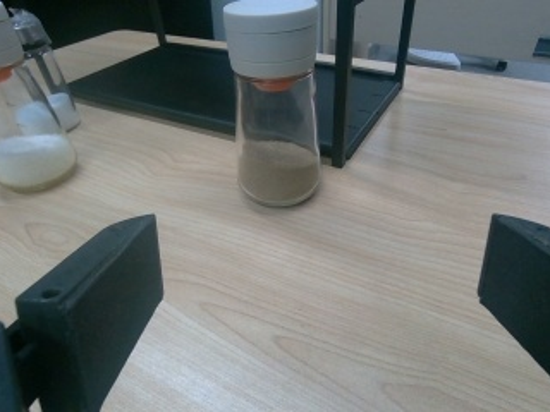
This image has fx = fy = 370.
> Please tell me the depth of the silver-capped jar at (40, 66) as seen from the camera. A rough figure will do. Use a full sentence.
The camera sees the silver-capped jar at (40, 66) at a depth of 37 cm.
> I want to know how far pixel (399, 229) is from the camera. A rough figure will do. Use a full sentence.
Pixel (399, 229) lies at roughly 27 cm from the camera.
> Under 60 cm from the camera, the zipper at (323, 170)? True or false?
I'd need a view that shows the zipper, and this one doesn't.
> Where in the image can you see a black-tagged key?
I can't tell, because I don't see any black-tagged key.
